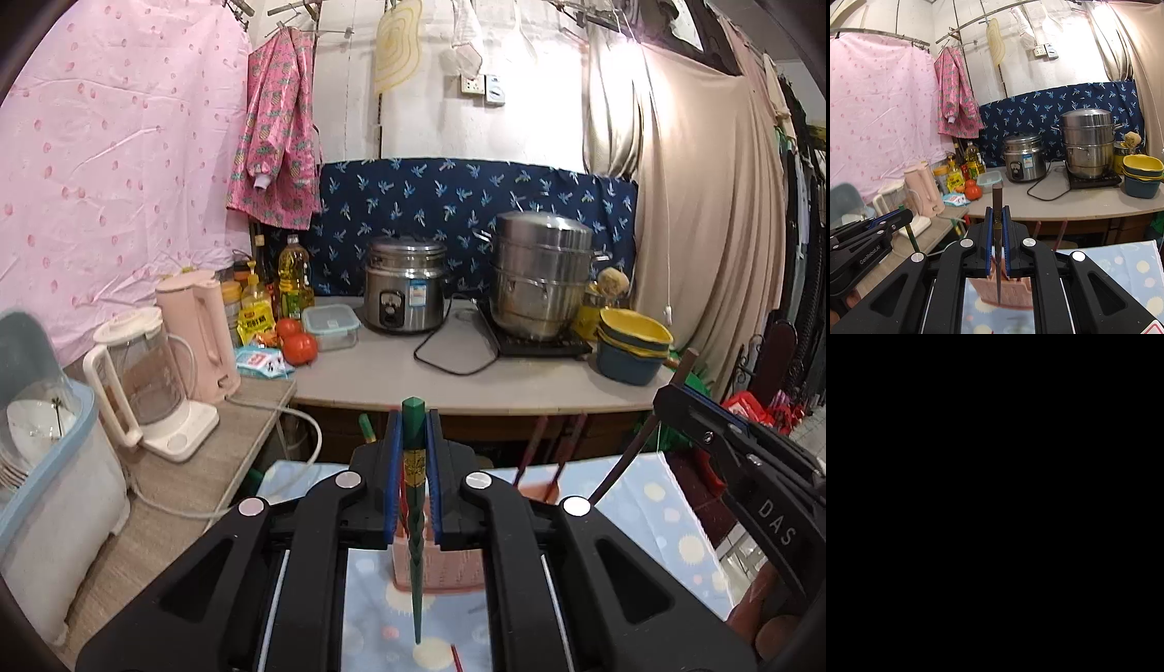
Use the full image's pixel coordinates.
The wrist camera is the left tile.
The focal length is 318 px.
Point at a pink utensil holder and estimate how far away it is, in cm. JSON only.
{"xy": [439, 569], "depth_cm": 27.2}
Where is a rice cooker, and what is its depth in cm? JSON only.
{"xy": [405, 289], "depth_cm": 84.7}
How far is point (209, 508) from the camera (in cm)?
32.5
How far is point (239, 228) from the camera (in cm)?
90.2
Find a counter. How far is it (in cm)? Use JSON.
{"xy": [516, 382], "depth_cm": 71.3}
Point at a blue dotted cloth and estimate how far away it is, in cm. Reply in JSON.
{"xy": [645, 517], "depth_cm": 35.9}
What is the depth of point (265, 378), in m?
0.64
